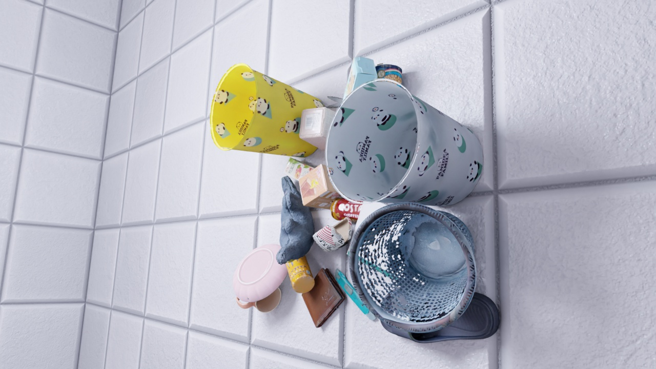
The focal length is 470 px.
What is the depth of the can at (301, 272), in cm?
124.7
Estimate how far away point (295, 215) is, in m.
1.204
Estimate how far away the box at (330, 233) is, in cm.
115.7
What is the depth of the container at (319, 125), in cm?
122.4
